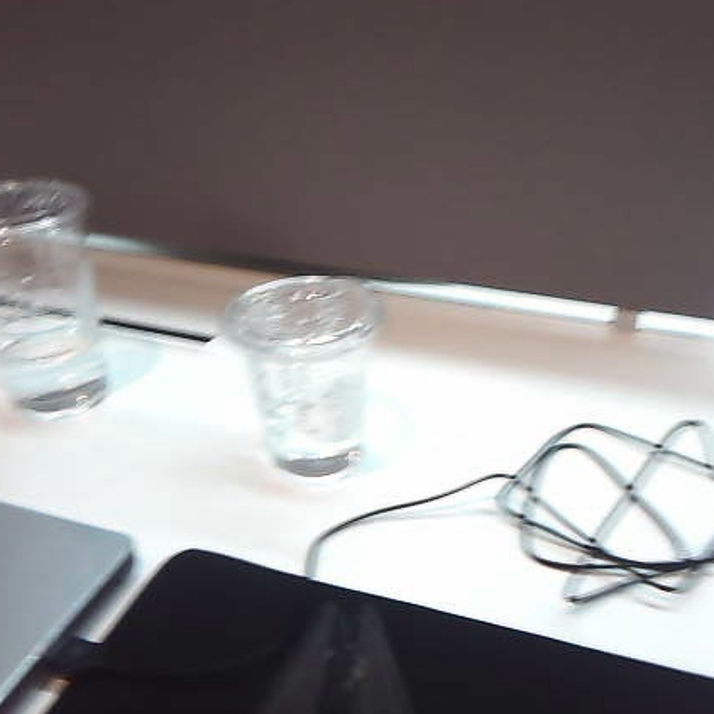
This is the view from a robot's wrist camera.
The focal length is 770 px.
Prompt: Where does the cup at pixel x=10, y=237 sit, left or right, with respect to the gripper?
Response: left

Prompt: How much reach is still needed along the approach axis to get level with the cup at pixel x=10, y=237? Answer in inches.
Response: 14.1

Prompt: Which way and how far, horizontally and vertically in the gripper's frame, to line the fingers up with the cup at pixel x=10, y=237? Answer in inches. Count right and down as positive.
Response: (-9.6, 4.2)

